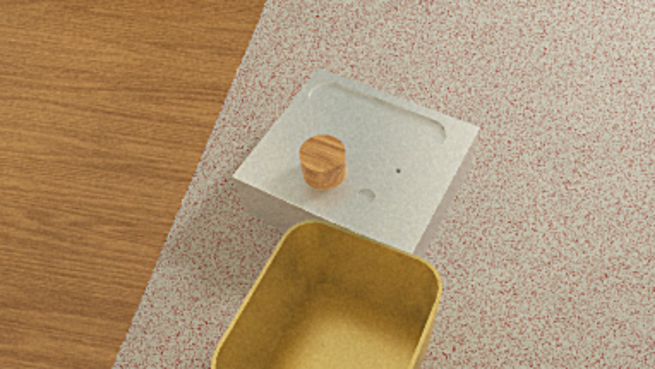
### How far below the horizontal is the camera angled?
approximately 55°

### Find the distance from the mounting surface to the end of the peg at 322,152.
approximately 1 inch

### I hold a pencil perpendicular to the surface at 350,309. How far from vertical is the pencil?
approximately 0°

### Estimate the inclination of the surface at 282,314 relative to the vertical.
approximately 1°

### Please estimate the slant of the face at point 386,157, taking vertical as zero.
approximately 90°

